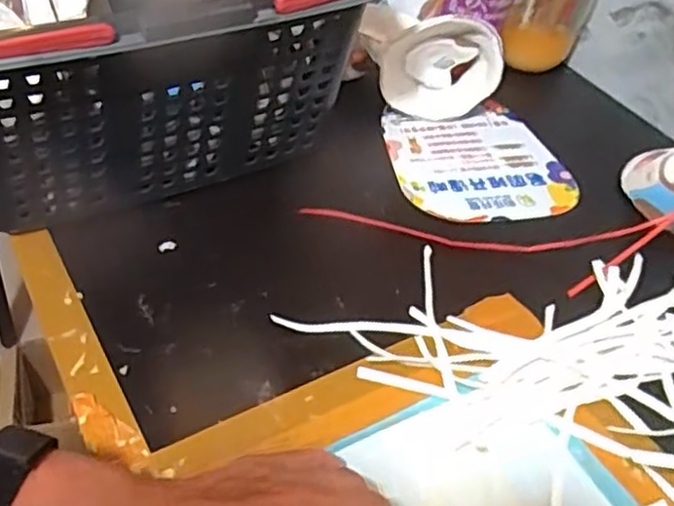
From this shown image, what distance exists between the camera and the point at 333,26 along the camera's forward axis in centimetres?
51.9

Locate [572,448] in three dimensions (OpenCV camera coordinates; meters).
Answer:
(0.136, 0.116, 0.464)

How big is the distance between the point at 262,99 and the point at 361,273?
0.488ft

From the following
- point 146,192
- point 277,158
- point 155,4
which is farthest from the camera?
point 277,158

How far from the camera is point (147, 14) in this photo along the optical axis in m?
0.395

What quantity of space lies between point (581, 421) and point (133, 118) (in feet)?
1.140

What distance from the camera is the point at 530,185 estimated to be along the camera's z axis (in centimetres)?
63.5

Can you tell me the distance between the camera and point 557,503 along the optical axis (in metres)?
0.437

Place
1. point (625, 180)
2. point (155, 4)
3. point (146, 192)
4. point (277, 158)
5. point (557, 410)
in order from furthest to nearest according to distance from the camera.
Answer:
point (625, 180) → point (277, 158) → point (146, 192) → point (557, 410) → point (155, 4)

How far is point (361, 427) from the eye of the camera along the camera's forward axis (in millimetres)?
448

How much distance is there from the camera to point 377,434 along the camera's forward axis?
44.4 centimetres

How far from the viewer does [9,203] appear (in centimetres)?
46.3

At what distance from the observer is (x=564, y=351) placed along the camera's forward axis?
50.2 centimetres

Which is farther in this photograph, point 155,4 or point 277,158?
point 277,158

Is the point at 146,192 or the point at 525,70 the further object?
the point at 525,70

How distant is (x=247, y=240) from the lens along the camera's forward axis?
20.93 inches

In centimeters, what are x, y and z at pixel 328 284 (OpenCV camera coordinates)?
(-0.9, 2.2, 51.5)

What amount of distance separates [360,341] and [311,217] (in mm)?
118

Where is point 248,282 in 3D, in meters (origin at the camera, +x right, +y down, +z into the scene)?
(-0.066, 0.021, 0.505)

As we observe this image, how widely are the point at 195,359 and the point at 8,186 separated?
0.176 metres

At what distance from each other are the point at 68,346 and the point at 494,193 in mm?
373

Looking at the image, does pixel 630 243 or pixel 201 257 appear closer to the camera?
pixel 201 257

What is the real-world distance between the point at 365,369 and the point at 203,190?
0.198 meters
